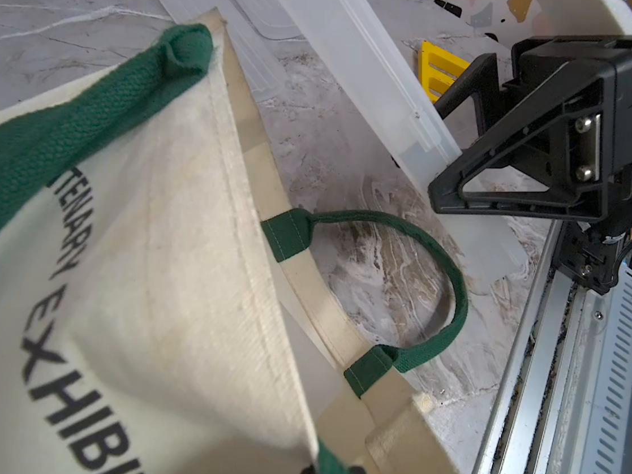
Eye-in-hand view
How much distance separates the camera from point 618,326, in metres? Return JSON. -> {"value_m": 0.413}
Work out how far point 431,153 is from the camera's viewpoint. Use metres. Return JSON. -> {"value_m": 0.194}
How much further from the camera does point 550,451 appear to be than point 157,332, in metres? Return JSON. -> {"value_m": 0.227}
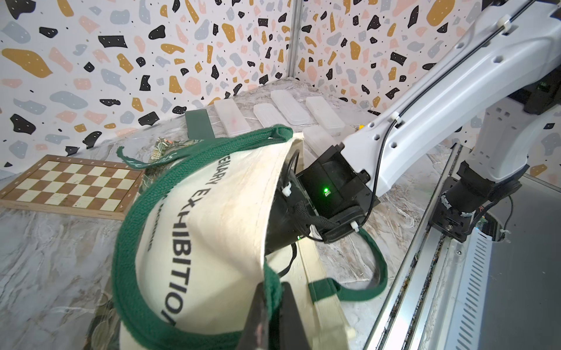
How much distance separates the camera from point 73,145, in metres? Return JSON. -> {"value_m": 0.507}
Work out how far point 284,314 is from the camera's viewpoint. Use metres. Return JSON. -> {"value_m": 0.075}
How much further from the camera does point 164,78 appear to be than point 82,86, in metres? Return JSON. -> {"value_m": 0.123}
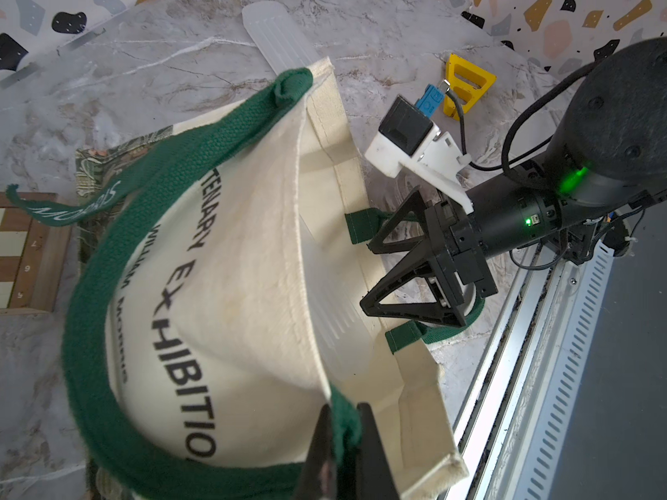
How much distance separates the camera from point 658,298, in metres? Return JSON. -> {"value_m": 0.416}
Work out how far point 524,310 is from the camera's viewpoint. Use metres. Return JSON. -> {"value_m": 0.384}
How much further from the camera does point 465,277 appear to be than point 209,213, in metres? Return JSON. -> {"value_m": 0.043}
